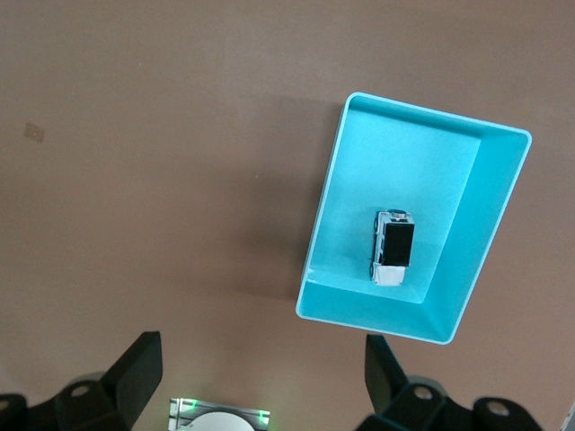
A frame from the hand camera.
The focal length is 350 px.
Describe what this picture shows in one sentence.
A small white and black toy car sits in a light blue bin on a plain brown surface, with black gripper fingers at the bottom edge.

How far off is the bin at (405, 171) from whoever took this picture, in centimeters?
Around 54.8 centimetres.

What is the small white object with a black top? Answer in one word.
Car

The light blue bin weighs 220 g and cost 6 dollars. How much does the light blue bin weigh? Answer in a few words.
220 g

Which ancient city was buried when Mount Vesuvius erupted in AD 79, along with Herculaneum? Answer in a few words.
Pompeii

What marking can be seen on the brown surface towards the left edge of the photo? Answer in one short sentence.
There is a small, slightly darker brown square.

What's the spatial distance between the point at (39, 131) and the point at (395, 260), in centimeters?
That's roughly 59.1 centimetres.

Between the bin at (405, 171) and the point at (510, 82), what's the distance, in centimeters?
19.6 centimetres

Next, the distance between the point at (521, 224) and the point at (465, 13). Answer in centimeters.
~33.8 centimetres

